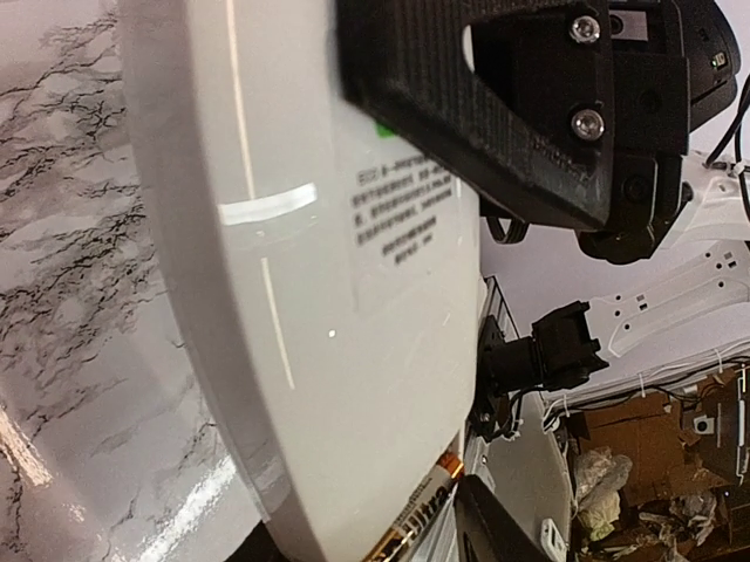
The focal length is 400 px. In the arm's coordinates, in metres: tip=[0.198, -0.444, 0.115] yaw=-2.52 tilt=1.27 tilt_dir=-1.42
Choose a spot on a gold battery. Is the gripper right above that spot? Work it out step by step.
Gold battery: at (430, 497)
Spot straight below the gripper: (386, 494)
Offset right in the image ≈ -0.004 m
Offset up in the image ≈ -0.002 m
Image right, in the arm's axes = (cos(yaw), sin(yaw)) = (cos(-2.52), sin(-2.52)) = (-0.813, -0.582)
Image up, in the arm's axes = (-sin(yaw), cos(yaw)) = (0.582, -0.813)
Move = offset right × image right + offset up × image up = -0.004 × (-0.813, -0.582) + (-0.002) × (0.582, -0.813) = (0.002, 0.004) m
New position = tip + move = (0.198, -0.444) + (0.002, 0.004) = (0.200, -0.440) m
Length of the move = √(0.002² + 0.004²) = 0.004 m
Lined up (within 0.02 m)? 0.004 < 0.02, so yes
